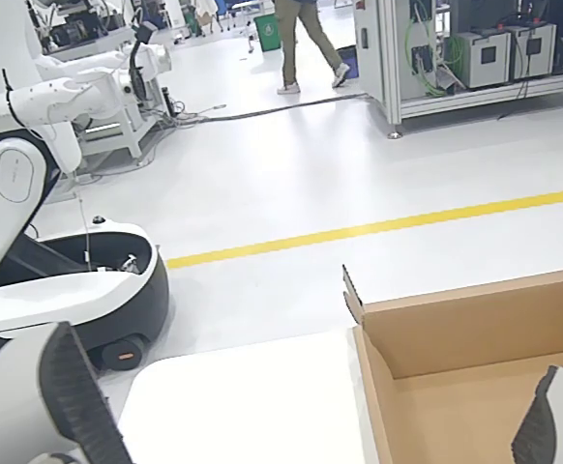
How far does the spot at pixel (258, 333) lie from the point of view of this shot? roughly 164.7 cm
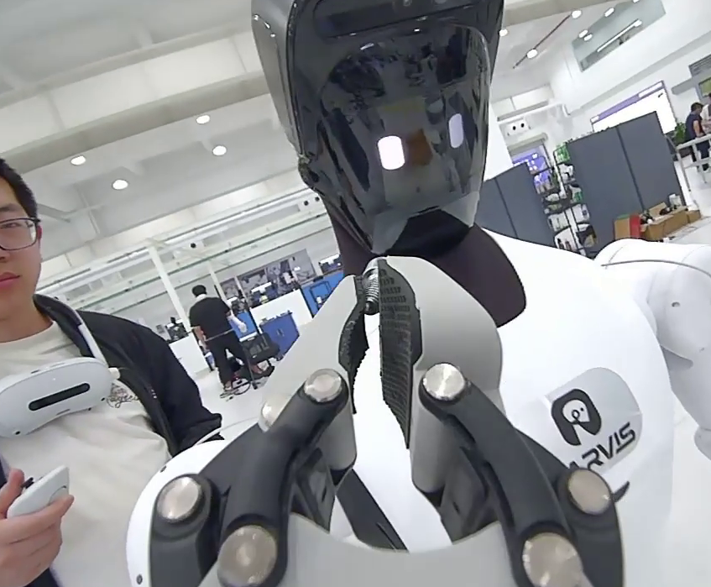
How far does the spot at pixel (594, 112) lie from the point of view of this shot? roughly 606.5 cm
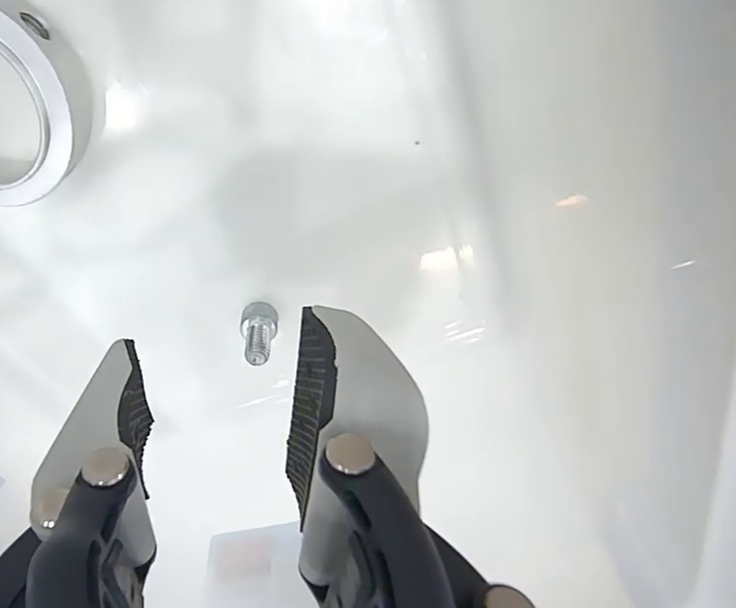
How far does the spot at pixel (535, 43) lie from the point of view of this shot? roughly 12.2 cm
